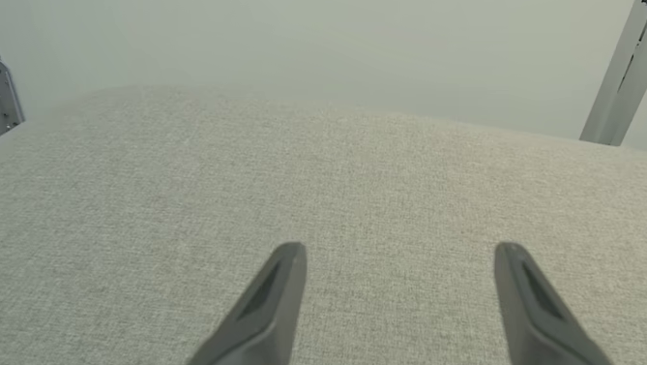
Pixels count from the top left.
closest between the spot at (397, 142) and the spot at (205, 18) = spot at (397, 142)
closest between the spot at (571, 115) and the spot at (602, 314) = spot at (602, 314)
closest between the spot at (7, 194) and the spot at (235, 60) = spot at (7, 194)
lens-to-spot at (478, 3) distance (millimeters) = 685
